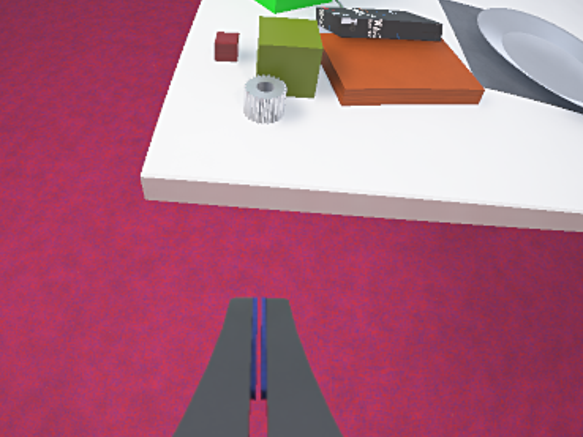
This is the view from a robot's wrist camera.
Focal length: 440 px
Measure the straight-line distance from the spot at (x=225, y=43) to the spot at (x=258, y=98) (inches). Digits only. 3
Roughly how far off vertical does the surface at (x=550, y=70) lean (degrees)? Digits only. 90
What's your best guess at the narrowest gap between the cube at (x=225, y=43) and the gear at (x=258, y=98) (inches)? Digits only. 2
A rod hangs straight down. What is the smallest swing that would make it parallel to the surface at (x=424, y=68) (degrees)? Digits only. 90
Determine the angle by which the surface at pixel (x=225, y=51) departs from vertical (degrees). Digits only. 2
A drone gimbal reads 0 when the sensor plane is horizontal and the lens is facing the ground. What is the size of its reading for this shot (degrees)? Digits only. 37
